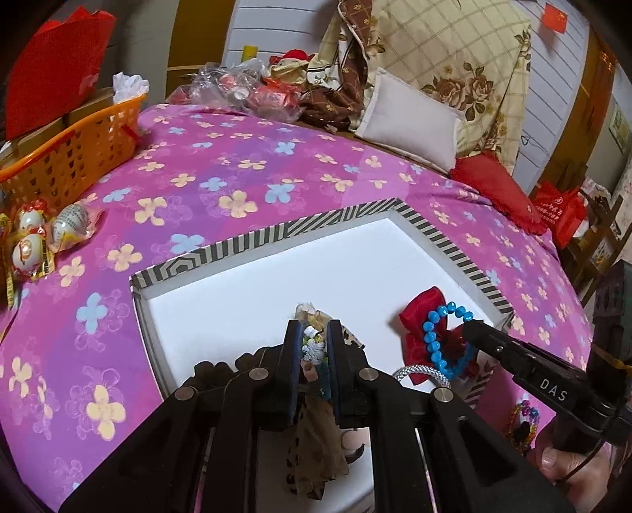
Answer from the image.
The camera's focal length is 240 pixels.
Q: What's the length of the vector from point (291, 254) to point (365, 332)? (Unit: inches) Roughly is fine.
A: 4 in
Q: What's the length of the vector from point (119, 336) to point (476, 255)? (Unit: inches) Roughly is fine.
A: 20 in
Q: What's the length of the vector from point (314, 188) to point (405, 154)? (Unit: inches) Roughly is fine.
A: 24 in
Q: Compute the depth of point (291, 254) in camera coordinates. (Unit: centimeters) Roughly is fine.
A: 25 cm
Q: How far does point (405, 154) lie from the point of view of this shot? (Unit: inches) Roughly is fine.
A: 30 in
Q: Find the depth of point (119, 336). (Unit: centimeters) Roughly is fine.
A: 14 cm
